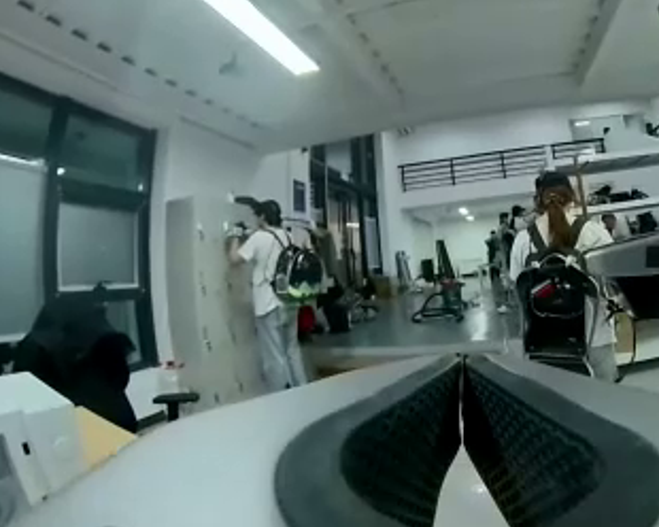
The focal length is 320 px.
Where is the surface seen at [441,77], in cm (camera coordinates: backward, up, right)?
(-269.3, 183.9, 99.4)

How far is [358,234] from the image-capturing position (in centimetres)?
542.7

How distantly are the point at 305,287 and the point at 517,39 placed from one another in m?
2.772

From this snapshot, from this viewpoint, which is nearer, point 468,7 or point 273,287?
point 468,7

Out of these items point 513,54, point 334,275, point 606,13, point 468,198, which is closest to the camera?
point 606,13

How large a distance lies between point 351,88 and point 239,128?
5.079 feet

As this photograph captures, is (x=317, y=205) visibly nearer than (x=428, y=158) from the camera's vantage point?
No

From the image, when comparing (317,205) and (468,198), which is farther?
(317,205)

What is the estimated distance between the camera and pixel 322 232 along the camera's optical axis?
4.816 meters

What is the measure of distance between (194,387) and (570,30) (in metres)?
4.492

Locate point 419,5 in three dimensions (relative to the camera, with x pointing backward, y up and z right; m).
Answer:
(-1.744, 1.793, 0.489)

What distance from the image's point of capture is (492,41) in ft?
6.563

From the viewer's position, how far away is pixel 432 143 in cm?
453.6

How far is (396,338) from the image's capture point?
12.964 feet

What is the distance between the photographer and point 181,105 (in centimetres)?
314.3

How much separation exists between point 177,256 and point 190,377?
1.057m

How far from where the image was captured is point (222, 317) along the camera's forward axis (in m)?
3.144

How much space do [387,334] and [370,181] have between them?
2553 millimetres

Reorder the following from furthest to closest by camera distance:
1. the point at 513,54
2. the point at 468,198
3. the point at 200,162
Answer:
the point at 468,198, the point at 200,162, the point at 513,54

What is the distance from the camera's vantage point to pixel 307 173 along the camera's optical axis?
5.168 meters

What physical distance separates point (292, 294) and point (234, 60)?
70.77 inches

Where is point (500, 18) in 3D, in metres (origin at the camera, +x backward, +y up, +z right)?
(-1.704, 1.842, 1.138)

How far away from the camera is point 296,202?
16.331 feet
